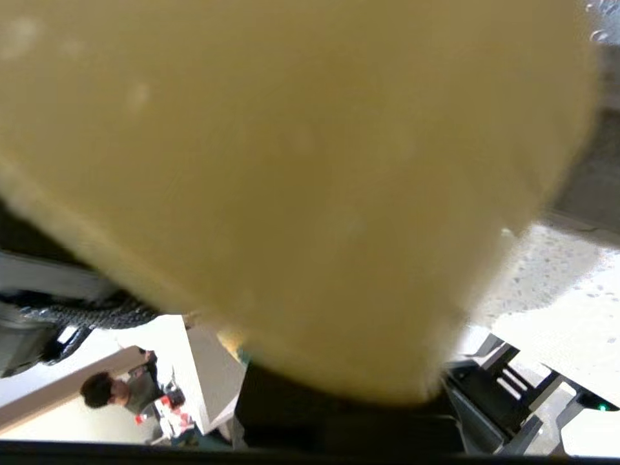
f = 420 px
Input: Estimate the distance from the camera to pixel (593, 225). Use a full sentence.
Output: Pixel (593, 225) is at a depth of 0.238 m.
Input: what depth is pixel (480, 376) at
Use a full sentence.
Output: The range from the camera to pixel (480, 376) is 0.873 m.
Input: Please compute the straight-line distance between pixel (585, 419) and pixel (593, 312). Use a full sentence.
Output: The real-world distance between pixel (585, 419) and pixel (593, 312) is approximately 0.944 m.
Input: Kindly provide the distance between pixel (564, 440) and pixel (566, 413). Use a full sentence.
Output: The real-world distance between pixel (564, 440) and pixel (566, 413) is approximately 0.067 m.
Input: Depth-wise, pixel (533, 263) or pixel (566, 413): which comes first? Use a full sentence.
Output: Weighing pixel (533, 263) against pixel (566, 413) for camera distance, the nearer is pixel (533, 263).
Input: Depth estimate for pixel (593, 312), please. Use a full sentence.
Output: The z-distance from the camera to pixel (593, 312) is 0.243 m.
Input: camera to pixel (585, 419) distance pls
Use a full sentence.
Output: The estimated depth of pixel (585, 419) from the camera is 0.972 m.
Input: Range to pixel (564, 440)? Use a full sentence.
Output: In this image, the depth of pixel (564, 440) is roughly 1.032 m.
